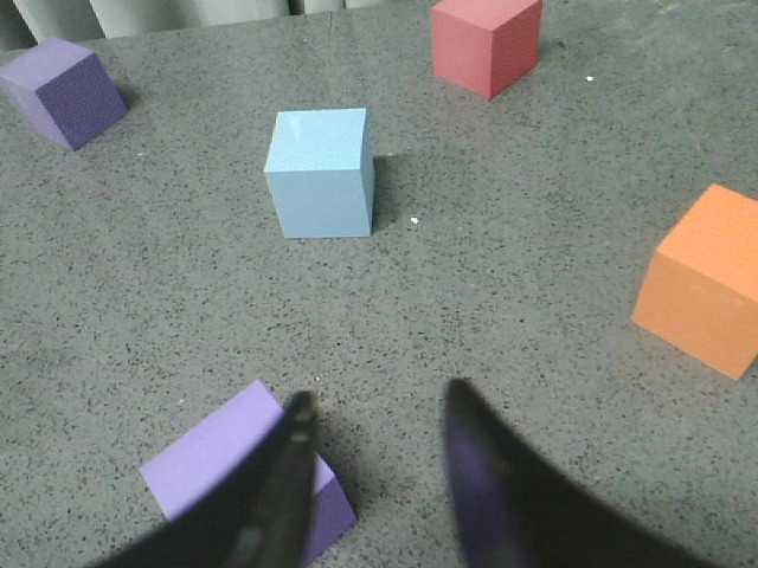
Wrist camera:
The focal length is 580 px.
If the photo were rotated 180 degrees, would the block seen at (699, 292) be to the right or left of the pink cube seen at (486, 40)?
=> left
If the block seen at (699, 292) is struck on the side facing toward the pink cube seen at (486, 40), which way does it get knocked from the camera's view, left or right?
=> right
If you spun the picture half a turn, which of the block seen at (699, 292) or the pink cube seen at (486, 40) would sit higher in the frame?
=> the block
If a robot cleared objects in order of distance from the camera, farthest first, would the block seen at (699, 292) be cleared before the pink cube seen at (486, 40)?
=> no
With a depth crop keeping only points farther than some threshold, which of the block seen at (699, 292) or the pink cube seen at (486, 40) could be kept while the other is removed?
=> the pink cube
